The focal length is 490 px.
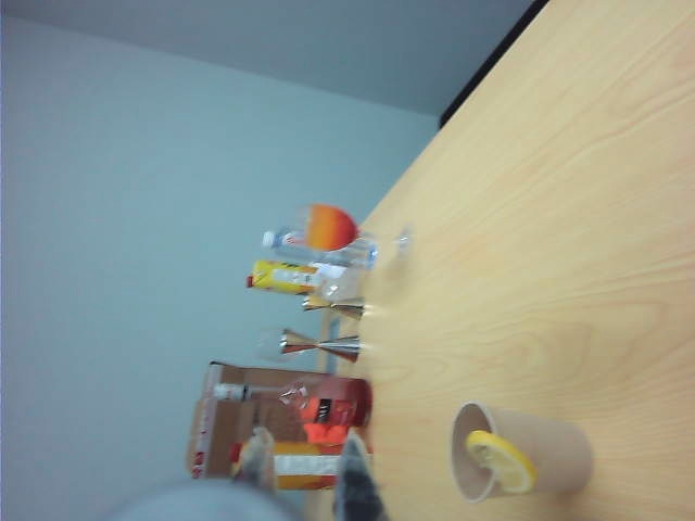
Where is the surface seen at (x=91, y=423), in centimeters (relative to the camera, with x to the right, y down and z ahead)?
(-87.9, 55.4, 166.6)

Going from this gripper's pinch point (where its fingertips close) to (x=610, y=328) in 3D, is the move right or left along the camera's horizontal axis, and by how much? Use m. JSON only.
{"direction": "right", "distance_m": 0.213}

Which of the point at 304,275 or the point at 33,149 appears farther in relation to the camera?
the point at 33,149

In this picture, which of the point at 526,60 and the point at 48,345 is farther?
the point at 48,345

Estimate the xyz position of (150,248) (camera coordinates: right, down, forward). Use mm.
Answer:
(-782, -42, 1905)

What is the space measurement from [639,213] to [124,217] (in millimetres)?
1883

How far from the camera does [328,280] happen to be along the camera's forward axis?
1.15m

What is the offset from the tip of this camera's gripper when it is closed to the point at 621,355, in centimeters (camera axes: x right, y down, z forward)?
(21.4, 3.7, 28.5)

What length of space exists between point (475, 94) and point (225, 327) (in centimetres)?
147.4

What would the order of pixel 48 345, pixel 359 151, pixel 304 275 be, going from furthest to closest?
pixel 359 151, pixel 48 345, pixel 304 275

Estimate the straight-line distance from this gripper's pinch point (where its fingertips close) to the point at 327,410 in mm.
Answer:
863

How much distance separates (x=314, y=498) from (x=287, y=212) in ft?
4.04

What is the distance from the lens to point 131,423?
170.8 centimetres

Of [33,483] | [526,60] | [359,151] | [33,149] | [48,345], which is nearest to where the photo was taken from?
[526,60]

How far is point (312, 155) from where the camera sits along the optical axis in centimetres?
226.8

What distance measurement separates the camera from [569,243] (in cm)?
45.8

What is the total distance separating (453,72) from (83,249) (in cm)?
169.7

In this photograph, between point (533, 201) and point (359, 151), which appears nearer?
point (533, 201)

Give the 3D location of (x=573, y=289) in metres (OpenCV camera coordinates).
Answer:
(0.196, 0.027, 0.442)

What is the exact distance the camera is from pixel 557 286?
0.47 m

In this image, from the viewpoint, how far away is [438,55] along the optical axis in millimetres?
2129

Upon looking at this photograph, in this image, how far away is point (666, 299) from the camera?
349 mm

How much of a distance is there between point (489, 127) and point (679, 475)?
0.45 metres

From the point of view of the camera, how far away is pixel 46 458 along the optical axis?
5.222 ft

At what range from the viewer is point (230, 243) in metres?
2.02

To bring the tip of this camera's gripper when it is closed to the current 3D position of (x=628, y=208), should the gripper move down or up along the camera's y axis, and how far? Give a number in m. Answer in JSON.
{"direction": "up", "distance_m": 0.077}

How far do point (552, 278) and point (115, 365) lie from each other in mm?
1671
